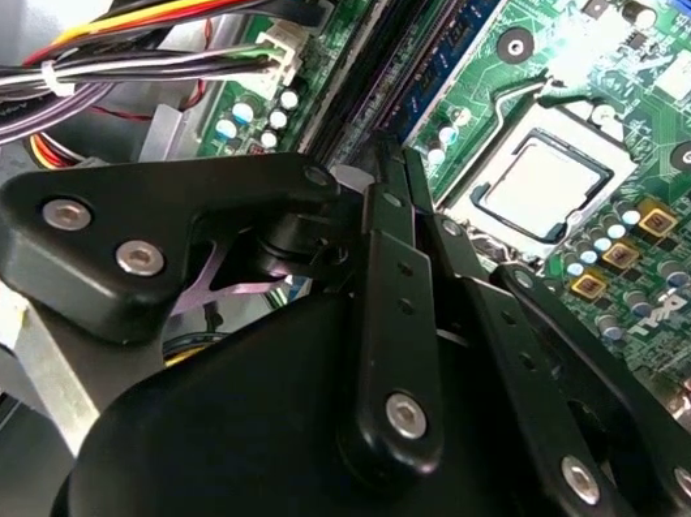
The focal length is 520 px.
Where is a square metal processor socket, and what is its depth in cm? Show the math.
Pixel: (552, 168)
Opposite edges: (492, 236), (589, 124)
Apparent size = sqrt((589 - 492)**2 + (236 - 124)**2) = 148 px
Actual size ~ 5.5 cm
Distance = focal length * actual size / apparent size = 520 * 5.5 / 148 = 19.3 cm
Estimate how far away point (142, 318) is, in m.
0.073
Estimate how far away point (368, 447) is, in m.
0.062
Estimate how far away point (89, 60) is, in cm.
13.1
